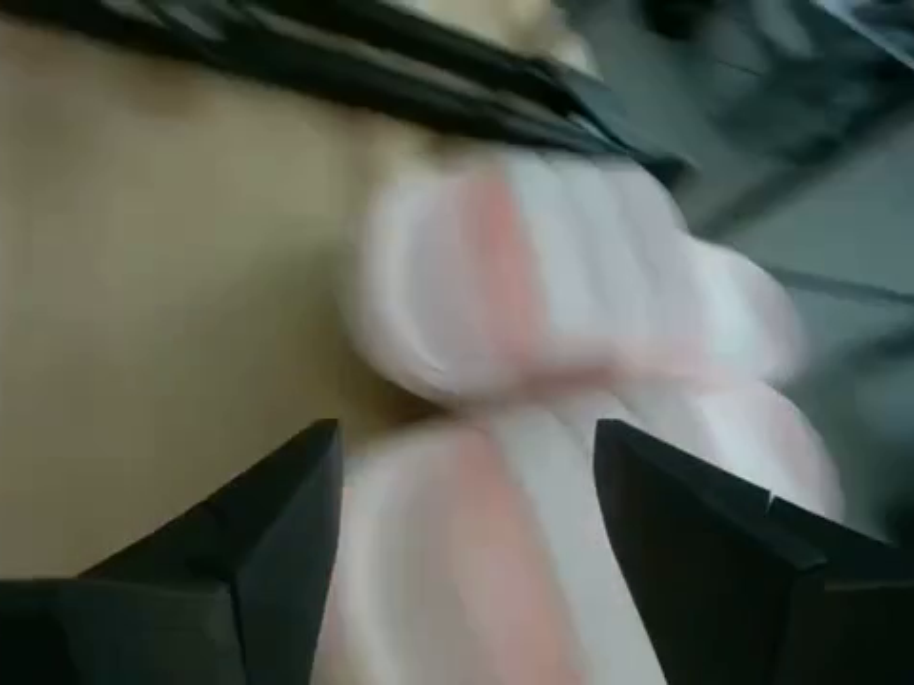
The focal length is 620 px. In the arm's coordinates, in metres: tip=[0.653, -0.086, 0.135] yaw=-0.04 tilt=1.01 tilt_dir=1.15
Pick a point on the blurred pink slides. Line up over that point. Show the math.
Blurred pink slides: at (583, 248)
Spot straight below the gripper: (251, 571)
Gap right in the image ≈ 0.069 m
Gap up in the image ≈ 0.097 m
Image right, in the arm's axes = (cos(yaw), sin(yaw)) = (cos(-0.04), sin(-0.04)) = (0.999, -0.040)
Image up, in the arm's axes = (-sin(yaw), cos(yaw)) = (0.040, 0.999)
Move = gap right × image right + gap up × image up = 0.069 × (0.999, -0.040) + 0.097 × (0.040, 0.999) = (0.073, 0.094) m
Goal = tip + move = (0.653, -0.086) + (0.073, 0.094) = (0.726, 0.008) m
Length of the move = √(0.073² + 0.094²) = 0.119 m
Lined up before the move (within 0.02 m)? 0.119 ≥ 0.02, so no
